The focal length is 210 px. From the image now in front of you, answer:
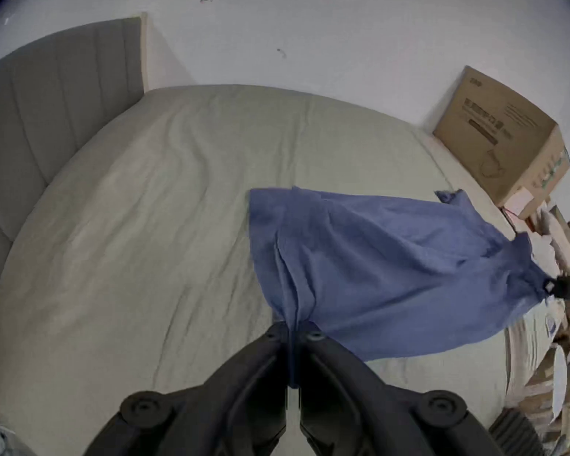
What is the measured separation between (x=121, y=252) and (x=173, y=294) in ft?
0.341

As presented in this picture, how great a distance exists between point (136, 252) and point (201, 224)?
0.323 feet

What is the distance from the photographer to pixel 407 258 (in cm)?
26.6

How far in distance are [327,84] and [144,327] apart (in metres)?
1.021

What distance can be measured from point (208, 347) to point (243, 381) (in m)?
0.155

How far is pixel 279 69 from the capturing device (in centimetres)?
72.6

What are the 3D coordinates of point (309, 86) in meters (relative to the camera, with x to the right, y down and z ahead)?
(0.103, -0.631, 0.790)

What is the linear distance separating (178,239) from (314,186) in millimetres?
238

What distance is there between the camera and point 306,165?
0.402m

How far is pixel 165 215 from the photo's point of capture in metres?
0.274

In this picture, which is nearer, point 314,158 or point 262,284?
point 262,284

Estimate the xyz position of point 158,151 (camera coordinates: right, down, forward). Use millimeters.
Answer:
(-263, -161, 369)

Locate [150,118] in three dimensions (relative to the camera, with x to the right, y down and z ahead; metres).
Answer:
(-0.395, -0.325, 0.478)

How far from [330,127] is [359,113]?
1.036ft

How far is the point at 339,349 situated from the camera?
0.075m

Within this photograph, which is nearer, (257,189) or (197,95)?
(257,189)

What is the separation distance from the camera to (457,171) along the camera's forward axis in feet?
2.160

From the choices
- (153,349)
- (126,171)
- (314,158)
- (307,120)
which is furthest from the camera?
(307,120)

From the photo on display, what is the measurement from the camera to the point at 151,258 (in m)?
0.229

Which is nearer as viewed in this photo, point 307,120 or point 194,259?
point 194,259

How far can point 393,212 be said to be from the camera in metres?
0.346

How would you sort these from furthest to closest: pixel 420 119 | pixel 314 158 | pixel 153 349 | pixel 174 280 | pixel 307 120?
pixel 420 119
pixel 307 120
pixel 314 158
pixel 174 280
pixel 153 349

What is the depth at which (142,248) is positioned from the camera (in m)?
0.235
